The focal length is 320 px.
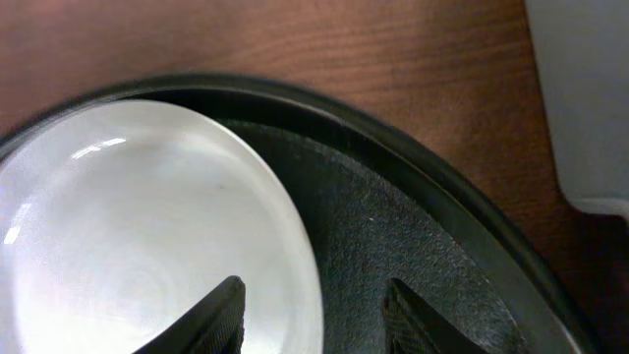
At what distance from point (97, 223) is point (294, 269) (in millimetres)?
111

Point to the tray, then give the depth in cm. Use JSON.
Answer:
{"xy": [413, 226], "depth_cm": 13.5}

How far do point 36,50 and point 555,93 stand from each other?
285mm

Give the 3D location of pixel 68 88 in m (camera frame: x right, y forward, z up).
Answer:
(-0.147, 0.190, 0.053)

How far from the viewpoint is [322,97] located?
13.7cm

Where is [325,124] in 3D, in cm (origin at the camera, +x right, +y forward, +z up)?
(0.6, 13.7, 2.2)

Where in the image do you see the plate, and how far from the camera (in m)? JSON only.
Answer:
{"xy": [147, 226], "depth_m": 0.164}

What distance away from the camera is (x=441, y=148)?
0.139 metres

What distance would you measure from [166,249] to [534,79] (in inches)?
7.39

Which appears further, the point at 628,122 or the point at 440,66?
the point at 440,66

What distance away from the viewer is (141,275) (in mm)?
162

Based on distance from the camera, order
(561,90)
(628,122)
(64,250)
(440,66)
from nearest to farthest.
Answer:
(628,122), (561,90), (440,66), (64,250)

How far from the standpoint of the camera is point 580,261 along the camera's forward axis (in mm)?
122

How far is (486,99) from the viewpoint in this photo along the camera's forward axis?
138 millimetres

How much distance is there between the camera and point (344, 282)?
13.8 centimetres

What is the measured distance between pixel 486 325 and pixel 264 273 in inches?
3.68

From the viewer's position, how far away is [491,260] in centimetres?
12.2

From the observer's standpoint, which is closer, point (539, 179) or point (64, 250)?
point (539, 179)

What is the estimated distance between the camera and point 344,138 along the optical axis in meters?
0.137
